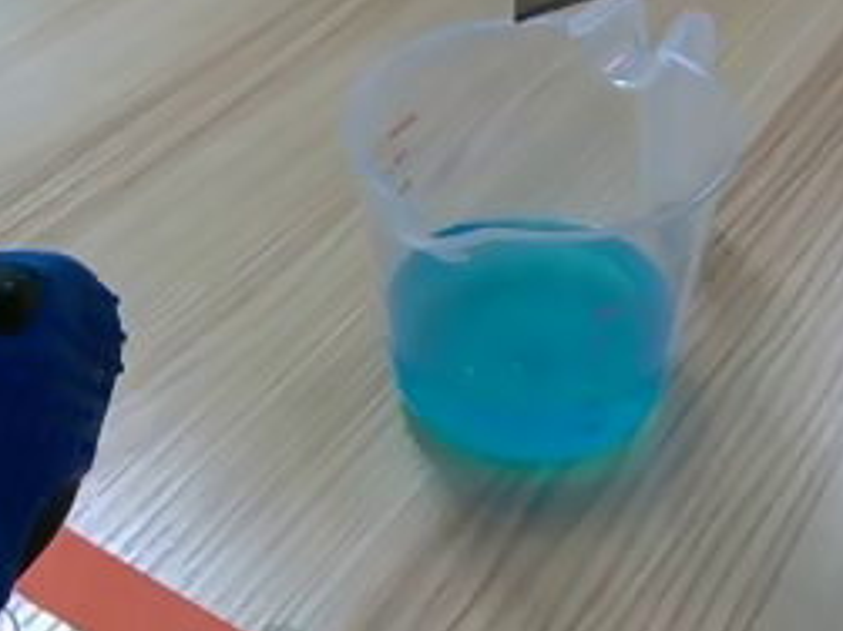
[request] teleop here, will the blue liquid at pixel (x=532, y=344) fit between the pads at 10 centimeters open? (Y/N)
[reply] Y
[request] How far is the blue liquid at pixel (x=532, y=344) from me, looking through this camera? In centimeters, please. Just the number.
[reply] 31.5
